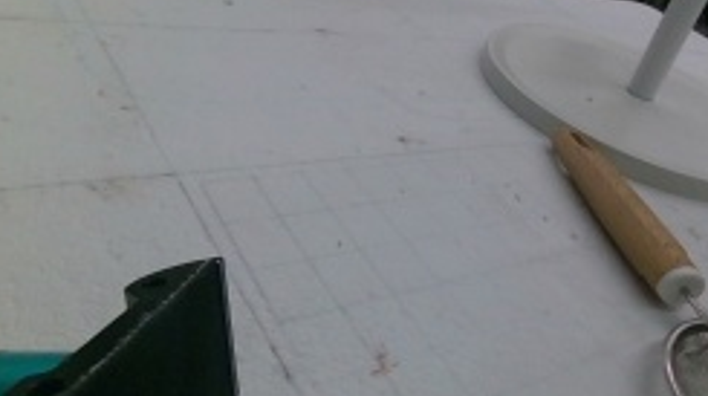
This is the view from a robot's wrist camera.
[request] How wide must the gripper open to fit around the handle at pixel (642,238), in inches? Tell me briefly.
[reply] A grasp on the handle at pixel (642,238) requires a jaw opening of about 0.8in.
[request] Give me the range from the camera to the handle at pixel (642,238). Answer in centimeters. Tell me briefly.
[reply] In camera coordinates, the handle at pixel (642,238) has a depth of 24.9cm.
